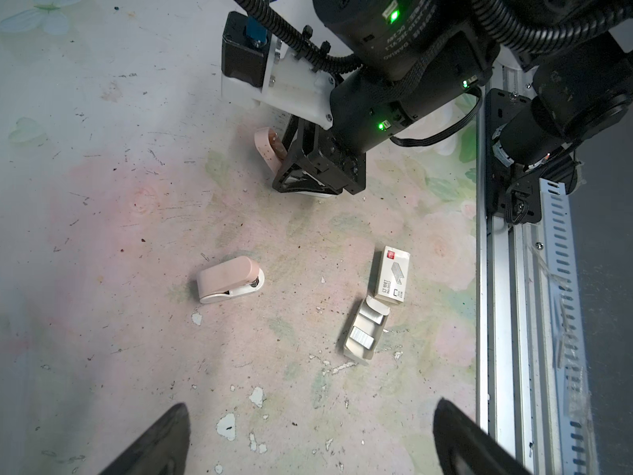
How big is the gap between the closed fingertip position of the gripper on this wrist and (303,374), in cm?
18.4

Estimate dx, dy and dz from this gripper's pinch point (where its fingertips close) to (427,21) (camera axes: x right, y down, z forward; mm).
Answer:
(58, -156, 51)

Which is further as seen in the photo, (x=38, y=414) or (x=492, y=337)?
(x=492, y=337)

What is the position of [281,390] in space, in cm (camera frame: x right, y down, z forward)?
(-3.5, 14.2, 25.1)

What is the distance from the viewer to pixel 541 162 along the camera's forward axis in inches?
14.63

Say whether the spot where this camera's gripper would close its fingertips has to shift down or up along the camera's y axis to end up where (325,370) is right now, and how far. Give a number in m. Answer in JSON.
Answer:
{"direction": "down", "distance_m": 0.070}

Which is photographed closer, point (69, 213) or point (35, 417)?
point (35, 417)

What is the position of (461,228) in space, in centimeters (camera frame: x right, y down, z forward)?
(18.3, -0.8, 34.4)

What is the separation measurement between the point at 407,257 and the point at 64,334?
35.4 cm

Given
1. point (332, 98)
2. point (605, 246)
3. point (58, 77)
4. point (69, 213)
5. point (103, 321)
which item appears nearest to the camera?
point (332, 98)

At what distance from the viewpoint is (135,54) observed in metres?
0.365

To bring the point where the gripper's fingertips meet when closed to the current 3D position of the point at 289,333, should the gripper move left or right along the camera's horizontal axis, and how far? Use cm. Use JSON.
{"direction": "left", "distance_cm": 2.6}

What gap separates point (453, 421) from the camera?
0.249 ft

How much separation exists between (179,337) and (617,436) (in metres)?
0.478

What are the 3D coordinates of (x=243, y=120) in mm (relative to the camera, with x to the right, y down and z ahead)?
(-96, -139, 353)

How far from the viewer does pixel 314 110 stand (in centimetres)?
20.3

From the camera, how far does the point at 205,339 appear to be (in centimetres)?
25.7

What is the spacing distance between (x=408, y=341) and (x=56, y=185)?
420 mm

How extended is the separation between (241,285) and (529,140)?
1.228ft

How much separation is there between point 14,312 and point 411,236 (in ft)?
1.379

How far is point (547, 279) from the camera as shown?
335 mm

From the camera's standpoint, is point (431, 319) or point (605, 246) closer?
point (431, 319)

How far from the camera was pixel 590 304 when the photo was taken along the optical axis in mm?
331

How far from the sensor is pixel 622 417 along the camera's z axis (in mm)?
290

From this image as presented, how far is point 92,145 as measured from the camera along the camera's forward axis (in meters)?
0.312

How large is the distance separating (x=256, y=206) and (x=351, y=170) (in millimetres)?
130

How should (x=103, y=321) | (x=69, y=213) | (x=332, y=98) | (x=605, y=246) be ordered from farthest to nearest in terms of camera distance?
(x=605, y=246), (x=69, y=213), (x=103, y=321), (x=332, y=98)
